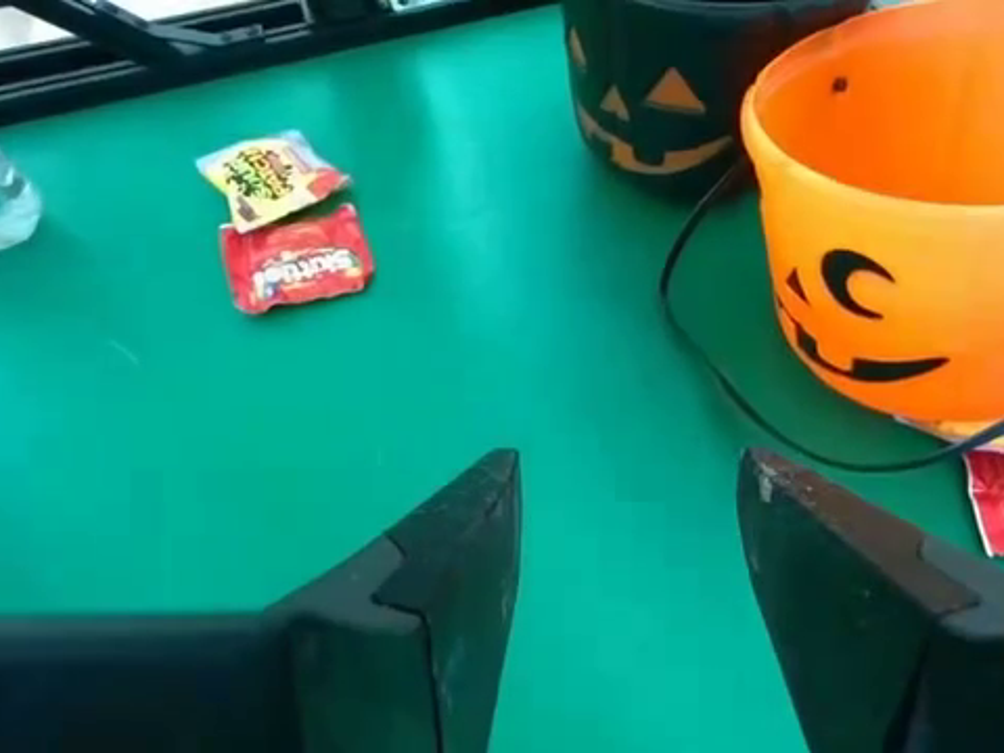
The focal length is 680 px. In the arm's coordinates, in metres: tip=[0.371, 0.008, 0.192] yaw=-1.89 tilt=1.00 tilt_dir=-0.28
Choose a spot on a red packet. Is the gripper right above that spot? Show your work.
Red packet: pixel (298, 262)
Going straight down, the gripper lands at: (621, 717)
Gap right in the image ≈ -0.176 m
Gap up in the image ≈ 0.238 m
Image right, in the arm's axes = (cos(yaw), sin(yaw)) = (cos(-1.89), sin(-1.89)) = (-0.314, -0.949)
Image up, in the arm's axes = (-sin(yaw), cos(yaw)) = (0.949, -0.314)
Move = gap right × image right + gap up × image up = -0.176 × (-0.314, -0.949) + 0.238 × (0.949, -0.314) = (0.281, 0.092) m
Target = tip + move = (0.371, 0.008) + (0.281, 0.092) = (0.652, 0.100) m
Distance to move = √(0.281² + 0.092²) = 0.296 m
Lined up (within 0.02 m)? 0.296 ≥ 0.02, so no
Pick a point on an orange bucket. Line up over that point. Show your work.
Orange bucket: pixel (990, 137)
Going straight down, the gripper lands at: (621, 717)
Gap right in the image ≈ 0.186 m
Gap up in the image ≈ 0.232 m
Image right, in the arm's axes = (cos(yaw), sin(yaw)) = (cos(-1.89), sin(-1.89)) = (-0.314, -0.949)
Image up, in the arm's axes = (-sin(yaw), cos(yaw)) = (0.949, -0.314)
Move = gap right × image right + gap up × image up = 0.186 × (-0.314, -0.949) + 0.232 × (0.949, -0.314) = (0.162, -0.249) m
Target = tip + move = (0.371, 0.008) + (0.162, -0.249) = (0.533, -0.241) m
Distance to move = √(0.162² + (-0.249)²) = 0.297 m
Lined up before the move (within 0.02 m)? 0.297 ≥ 0.02, so no
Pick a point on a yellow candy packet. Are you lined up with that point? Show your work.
Yellow candy packet: pixel (275, 178)
Going straight down, the gripper lands at: (621, 717)
Gap right in the image ≈ -0.201 m
Gap up in the image ≈ 0.298 m
Image right, in the arm's axes = (cos(yaw), sin(yaw)) = (cos(-1.89), sin(-1.89)) = (-0.314, -0.949)
Image up, in the arm's axes = (-sin(yaw), cos(yaw)) = (0.949, -0.314)
Move = gap right × image right + gap up × image up = -0.201 × (-0.314, -0.949) + 0.298 × (0.949, -0.314) = (0.346, 0.097) m
Target = tip + move = (0.371, 0.008) + (0.346, 0.097) = (0.717, 0.105) m
Distance to move = √(0.346² + 0.097²) = 0.359 m
Lined up (within 0.02 m)? 0.359 ≥ 0.02, so no
